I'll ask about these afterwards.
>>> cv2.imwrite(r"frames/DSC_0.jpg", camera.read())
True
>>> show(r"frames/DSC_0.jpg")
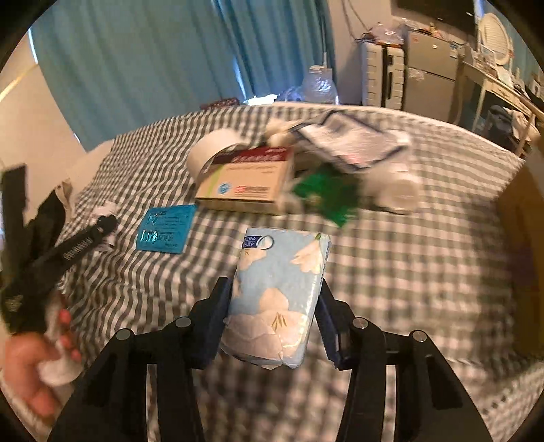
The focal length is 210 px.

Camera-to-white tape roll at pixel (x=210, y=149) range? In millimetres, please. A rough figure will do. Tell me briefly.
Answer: 211mm.
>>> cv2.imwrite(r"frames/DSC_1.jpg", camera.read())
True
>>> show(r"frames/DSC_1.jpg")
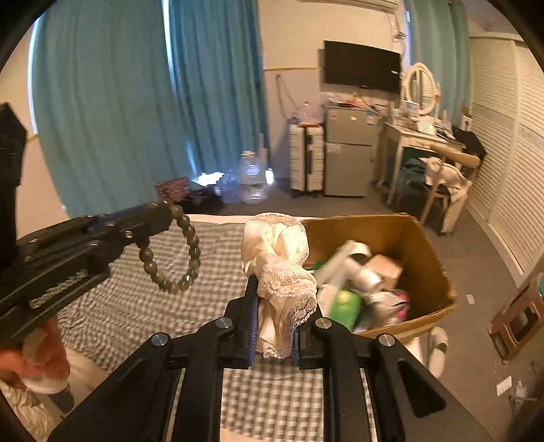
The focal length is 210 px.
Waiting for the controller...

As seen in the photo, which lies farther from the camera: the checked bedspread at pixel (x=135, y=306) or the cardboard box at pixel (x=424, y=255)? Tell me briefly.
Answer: The checked bedspread is further away.
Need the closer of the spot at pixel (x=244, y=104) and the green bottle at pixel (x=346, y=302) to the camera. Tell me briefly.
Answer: The green bottle at pixel (x=346, y=302).
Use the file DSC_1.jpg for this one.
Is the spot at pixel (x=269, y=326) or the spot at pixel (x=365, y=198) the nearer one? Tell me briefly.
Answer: The spot at pixel (x=269, y=326) is the nearer one.
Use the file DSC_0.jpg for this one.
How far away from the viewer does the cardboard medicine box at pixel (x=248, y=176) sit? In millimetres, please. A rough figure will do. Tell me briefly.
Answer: Looks like 223mm.
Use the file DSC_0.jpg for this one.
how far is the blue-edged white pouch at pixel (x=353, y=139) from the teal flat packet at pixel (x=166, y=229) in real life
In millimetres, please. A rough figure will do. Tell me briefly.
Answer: Around 253mm.
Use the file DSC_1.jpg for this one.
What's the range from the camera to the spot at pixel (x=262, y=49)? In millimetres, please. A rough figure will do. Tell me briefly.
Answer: Roughly 1418mm.
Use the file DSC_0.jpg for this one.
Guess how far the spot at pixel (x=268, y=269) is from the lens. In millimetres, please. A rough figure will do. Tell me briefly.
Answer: It's roughly 107mm from the lens.
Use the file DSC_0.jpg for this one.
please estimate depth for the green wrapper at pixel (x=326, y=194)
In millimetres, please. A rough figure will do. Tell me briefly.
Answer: The camera is 202mm from the green wrapper at pixel (x=326, y=194).
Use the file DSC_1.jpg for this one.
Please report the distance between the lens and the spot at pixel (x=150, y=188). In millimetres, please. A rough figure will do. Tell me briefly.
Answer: Its depth is about 1581mm.
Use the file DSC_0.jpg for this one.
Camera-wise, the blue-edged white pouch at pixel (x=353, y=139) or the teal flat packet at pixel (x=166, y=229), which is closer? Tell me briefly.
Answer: The blue-edged white pouch is closer.
